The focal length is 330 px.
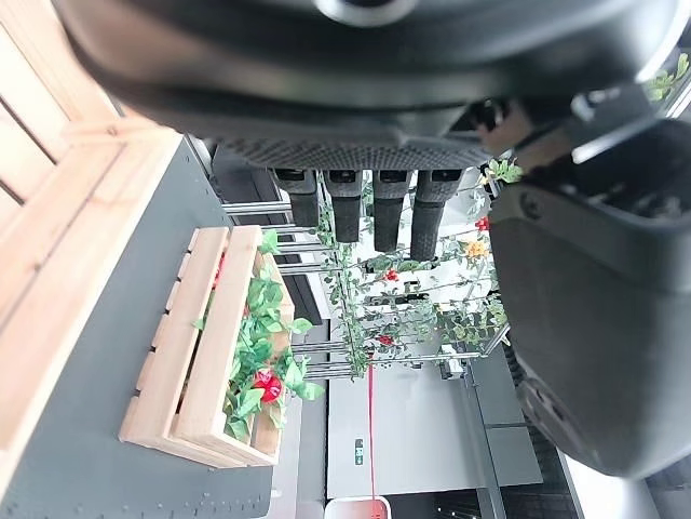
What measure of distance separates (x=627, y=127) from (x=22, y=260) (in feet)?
1.353

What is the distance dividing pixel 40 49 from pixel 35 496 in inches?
17.86

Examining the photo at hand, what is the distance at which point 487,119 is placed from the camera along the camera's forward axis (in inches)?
2.43

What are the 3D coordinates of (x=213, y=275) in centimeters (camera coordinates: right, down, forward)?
(-27.9, 1.1, 61.2)

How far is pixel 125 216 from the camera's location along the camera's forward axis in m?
0.316

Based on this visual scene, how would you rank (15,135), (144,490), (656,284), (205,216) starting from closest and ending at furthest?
1. (656,284)
2. (15,135)
3. (144,490)
4. (205,216)

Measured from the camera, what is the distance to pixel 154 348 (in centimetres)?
52.5

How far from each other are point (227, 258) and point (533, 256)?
2.086ft

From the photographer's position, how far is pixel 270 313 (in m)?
0.784

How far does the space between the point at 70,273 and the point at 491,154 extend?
34.5 cm

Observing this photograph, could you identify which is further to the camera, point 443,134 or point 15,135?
point 15,135

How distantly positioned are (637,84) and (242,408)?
67.9 centimetres

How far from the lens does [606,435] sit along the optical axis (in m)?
0.076

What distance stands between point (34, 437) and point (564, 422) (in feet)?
1.573

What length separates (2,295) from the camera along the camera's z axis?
263 millimetres

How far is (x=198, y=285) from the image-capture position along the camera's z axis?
1.957ft

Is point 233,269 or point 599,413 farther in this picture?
point 233,269

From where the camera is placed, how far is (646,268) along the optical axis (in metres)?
0.058

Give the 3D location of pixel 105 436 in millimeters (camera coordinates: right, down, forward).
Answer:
(-336, 217, 426)

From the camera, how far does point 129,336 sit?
479 mm

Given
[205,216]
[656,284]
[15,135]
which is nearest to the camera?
[656,284]

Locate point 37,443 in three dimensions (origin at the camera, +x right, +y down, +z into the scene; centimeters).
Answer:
(-33.8, 18.1, 33.5)

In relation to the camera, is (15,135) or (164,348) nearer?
(15,135)
